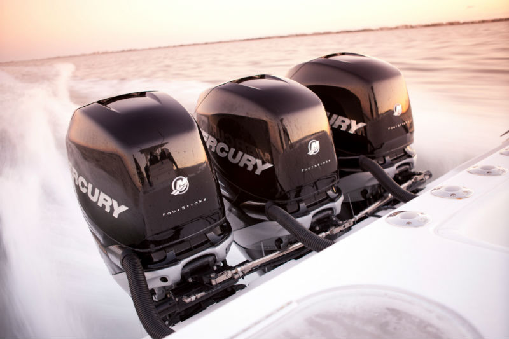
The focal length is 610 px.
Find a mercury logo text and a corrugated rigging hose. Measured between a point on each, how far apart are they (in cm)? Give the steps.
Mercury logo text: at (235, 155), depth ≈ 272.8 cm
Corrugated rigging hose: at (296, 228), depth ≈ 246.0 cm
Gap in the image plane ≈ 39.7 cm
Depth gap = 272.8 - 246.0 = 26.8 cm
Total distance = √(gap in the image plane² + depth gap²) = √(39.7² + 26.8²) = 47.9 cm
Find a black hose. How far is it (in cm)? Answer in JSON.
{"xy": [144, 298], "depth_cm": 212.6}
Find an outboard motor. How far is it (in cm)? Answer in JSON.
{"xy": [148, 200], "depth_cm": 228.1}
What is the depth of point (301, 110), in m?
2.67
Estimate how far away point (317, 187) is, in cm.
271.1
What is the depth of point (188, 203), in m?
2.34
